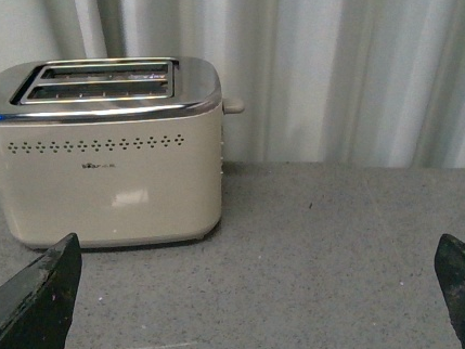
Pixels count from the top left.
<question>By how much should the gripper move forward to bring its tips level with the toaster?</question>
<answer>approximately 11.4 inches</answer>
<question>how far sideways is the toaster from the tool tip</question>
<answer>left 4.7 inches</answer>
